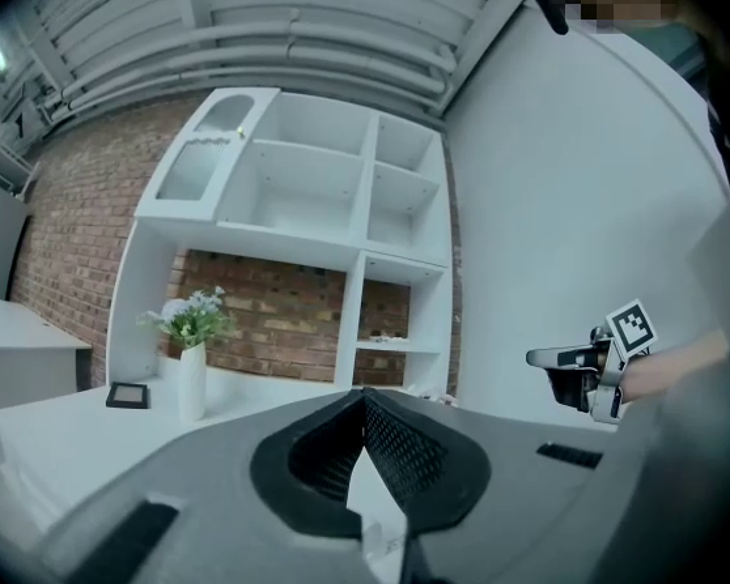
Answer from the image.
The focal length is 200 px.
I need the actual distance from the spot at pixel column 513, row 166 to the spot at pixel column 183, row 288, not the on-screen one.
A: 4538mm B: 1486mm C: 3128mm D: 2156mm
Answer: B
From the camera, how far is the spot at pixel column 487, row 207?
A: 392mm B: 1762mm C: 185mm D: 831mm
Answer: D
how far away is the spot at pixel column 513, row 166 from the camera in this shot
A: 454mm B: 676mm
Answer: B
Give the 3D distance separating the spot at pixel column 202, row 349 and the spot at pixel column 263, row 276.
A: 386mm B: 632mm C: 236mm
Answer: A
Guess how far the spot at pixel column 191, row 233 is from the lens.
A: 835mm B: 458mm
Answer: B
